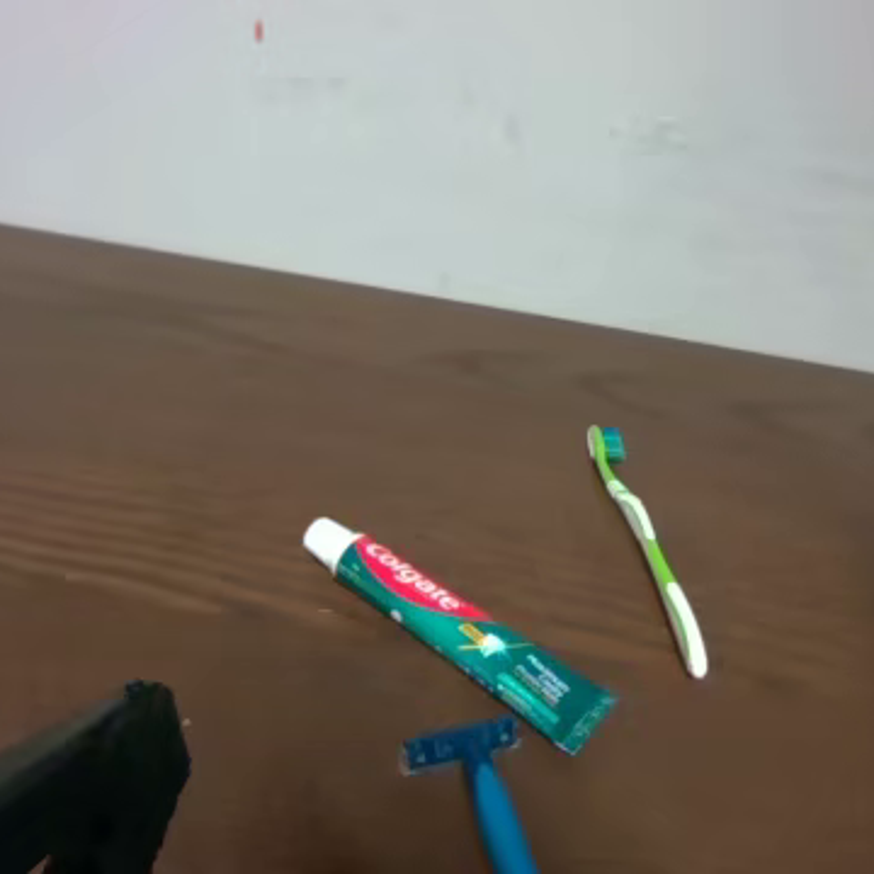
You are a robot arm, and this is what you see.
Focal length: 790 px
Of the green toothbrush located at (605, 440) and the blue razor located at (464, 744), the fingertips are closer to the blue razor.
Only counting the approach direction, the red-and-teal Colgate toothpaste tube located at (562, 702) is forward of the fingertip plane by 148mm.
